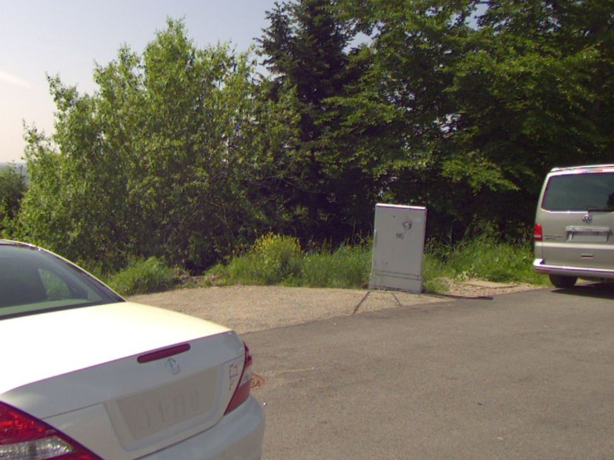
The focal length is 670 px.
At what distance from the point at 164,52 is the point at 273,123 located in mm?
2980

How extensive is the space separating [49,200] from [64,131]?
1775mm

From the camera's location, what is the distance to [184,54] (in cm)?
1526

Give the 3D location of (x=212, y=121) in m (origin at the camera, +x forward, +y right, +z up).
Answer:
(15.22, -2.15, 2.39)

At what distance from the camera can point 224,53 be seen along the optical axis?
15.8m

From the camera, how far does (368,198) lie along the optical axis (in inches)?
722

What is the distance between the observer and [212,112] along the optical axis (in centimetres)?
1518

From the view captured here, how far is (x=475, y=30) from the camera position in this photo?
1519cm

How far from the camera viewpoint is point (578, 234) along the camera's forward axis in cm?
1147

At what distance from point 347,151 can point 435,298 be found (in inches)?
257

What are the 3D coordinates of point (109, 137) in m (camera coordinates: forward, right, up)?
(17.44, -5.27, 2.38)

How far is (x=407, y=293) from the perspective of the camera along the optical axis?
10770mm

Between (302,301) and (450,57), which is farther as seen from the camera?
(450,57)

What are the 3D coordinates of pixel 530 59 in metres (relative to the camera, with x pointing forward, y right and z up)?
(14.71, 4.37, 3.34)

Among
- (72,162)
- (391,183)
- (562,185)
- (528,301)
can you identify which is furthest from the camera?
(391,183)

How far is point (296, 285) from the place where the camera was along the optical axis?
11.2m

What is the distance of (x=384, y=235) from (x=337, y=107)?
21.5 feet

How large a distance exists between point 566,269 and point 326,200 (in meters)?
10.1

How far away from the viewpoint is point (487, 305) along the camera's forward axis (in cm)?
1003

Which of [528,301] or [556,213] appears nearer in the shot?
[528,301]

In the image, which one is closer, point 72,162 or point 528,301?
point 528,301

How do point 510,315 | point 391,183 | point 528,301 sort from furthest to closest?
1. point 391,183
2. point 528,301
3. point 510,315

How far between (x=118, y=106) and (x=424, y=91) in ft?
26.0
